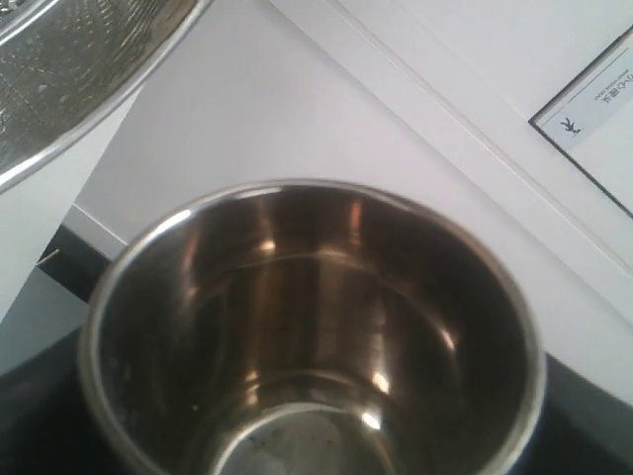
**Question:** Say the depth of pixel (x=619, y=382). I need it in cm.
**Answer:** 86.6 cm.

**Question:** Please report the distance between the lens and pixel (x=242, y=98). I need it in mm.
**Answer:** I'd estimate 820 mm.

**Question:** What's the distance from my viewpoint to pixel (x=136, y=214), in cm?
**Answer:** About 93.7 cm.

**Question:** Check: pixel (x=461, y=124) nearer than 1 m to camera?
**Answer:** yep

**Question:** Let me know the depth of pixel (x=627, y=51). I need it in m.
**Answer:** Looks like 0.683 m.

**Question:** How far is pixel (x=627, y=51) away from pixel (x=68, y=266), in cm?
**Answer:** About 104.8 cm, straight-line.

